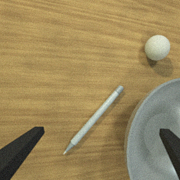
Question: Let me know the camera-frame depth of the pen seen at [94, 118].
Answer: 197 mm

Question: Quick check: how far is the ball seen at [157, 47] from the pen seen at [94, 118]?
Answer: 141 mm

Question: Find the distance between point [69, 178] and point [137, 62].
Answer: 208 mm

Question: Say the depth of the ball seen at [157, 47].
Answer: 187 mm

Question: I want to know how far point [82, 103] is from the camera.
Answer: 206 mm

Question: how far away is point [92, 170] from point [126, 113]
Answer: 99 mm

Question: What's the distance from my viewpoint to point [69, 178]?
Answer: 199 mm

